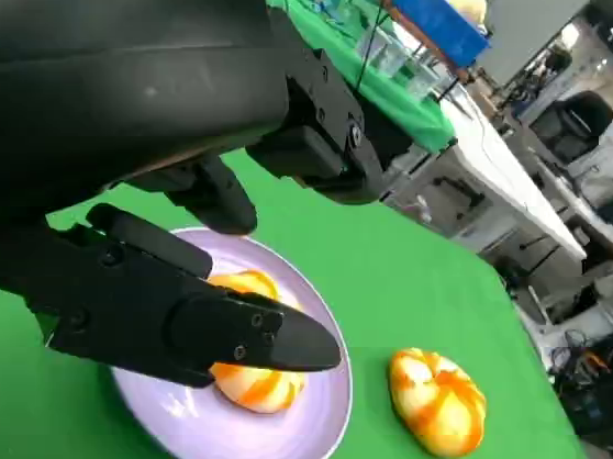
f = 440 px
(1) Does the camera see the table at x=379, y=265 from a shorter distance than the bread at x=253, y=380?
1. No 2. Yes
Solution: 1. No
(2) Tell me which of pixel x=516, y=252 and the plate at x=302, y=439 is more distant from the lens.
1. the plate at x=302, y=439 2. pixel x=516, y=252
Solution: 2. pixel x=516, y=252
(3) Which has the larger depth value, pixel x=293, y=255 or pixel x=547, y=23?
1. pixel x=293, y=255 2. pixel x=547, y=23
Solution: 2. pixel x=547, y=23
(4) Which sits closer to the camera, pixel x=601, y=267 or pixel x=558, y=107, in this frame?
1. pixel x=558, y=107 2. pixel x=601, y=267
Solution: 2. pixel x=601, y=267
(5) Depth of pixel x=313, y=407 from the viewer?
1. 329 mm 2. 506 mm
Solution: 1. 329 mm
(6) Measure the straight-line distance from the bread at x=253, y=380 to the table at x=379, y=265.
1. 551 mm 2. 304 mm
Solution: 2. 304 mm
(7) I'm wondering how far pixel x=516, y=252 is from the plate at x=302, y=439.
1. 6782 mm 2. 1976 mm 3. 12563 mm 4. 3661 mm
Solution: 4. 3661 mm
